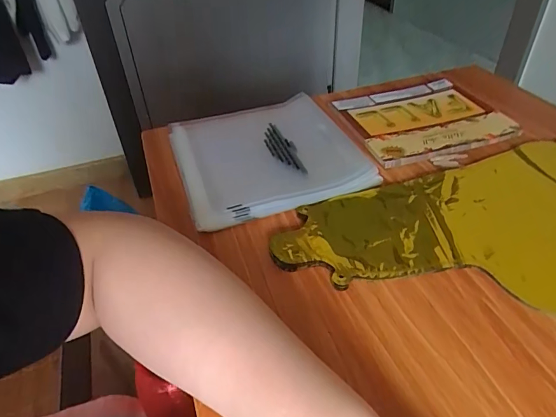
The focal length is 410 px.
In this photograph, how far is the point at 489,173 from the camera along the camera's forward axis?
1.445 feet

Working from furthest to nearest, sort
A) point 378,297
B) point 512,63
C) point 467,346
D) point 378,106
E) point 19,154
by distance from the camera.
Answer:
1. point 19,154
2. point 512,63
3. point 378,106
4. point 378,297
5. point 467,346

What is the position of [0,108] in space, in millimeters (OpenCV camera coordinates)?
(-885, -319, 1312)

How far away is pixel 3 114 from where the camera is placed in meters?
1.334

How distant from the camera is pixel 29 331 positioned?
40.3 centimetres

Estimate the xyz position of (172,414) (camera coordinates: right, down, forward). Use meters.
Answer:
(-0.135, 0.264, 0.527)

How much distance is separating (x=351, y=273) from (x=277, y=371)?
0.142 metres

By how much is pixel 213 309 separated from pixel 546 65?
833 mm

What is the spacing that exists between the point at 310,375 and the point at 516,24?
78.0 cm

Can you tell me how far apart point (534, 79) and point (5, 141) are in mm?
1570

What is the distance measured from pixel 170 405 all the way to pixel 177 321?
0.324m

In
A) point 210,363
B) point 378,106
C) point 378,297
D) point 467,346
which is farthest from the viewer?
point 378,106

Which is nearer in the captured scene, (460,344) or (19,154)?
(460,344)

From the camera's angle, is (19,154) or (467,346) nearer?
(467,346)

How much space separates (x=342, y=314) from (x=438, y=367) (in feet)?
0.252

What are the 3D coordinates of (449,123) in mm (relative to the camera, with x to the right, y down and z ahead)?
(218, -108, 523)

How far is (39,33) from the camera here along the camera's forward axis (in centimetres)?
129.5

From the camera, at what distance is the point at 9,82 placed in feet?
4.182

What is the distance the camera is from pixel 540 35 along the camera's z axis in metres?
0.747

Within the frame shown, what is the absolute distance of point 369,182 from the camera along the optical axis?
435mm

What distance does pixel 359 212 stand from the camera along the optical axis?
15.77 inches

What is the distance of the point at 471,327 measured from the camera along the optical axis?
12.38 inches

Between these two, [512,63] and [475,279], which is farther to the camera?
[512,63]
